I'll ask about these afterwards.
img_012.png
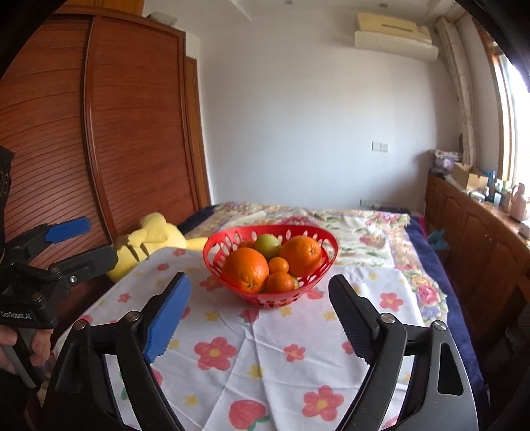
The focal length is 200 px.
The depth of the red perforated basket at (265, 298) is 27.3 centimetres.
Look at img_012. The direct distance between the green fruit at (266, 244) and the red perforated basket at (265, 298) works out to 13.3 centimetres.
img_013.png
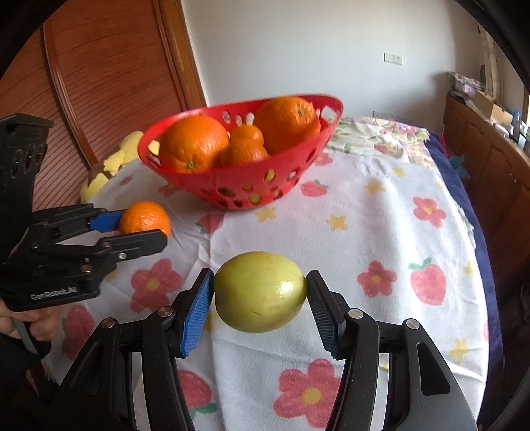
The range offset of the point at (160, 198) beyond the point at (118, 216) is 13.8 centimetres.
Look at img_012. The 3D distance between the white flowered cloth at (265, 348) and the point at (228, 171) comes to 224.1 centimetres.
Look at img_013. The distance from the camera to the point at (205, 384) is 11.2 centimetres.
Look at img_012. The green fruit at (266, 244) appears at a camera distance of 39.1 centimetres.
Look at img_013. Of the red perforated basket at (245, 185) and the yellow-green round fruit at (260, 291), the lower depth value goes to the yellow-green round fruit.
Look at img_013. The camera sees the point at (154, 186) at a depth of 31.7 centimetres.
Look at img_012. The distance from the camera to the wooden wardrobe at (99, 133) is 62.9 centimetres.
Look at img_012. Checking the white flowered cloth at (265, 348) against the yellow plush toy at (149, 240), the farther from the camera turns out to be the yellow plush toy.
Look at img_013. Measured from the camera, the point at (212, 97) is 195.9 centimetres away.
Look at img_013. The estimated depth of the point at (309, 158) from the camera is 16.9 centimetres.
